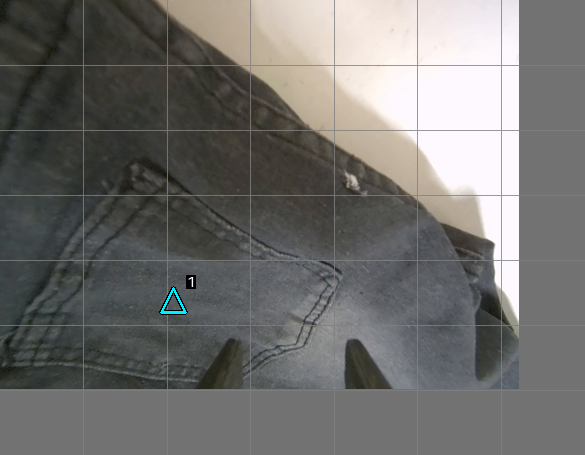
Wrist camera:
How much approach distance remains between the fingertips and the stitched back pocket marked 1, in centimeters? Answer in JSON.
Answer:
{"value_cm": 3.4}
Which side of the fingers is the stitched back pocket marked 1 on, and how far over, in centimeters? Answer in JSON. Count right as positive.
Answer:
{"right_cm": -6.2}
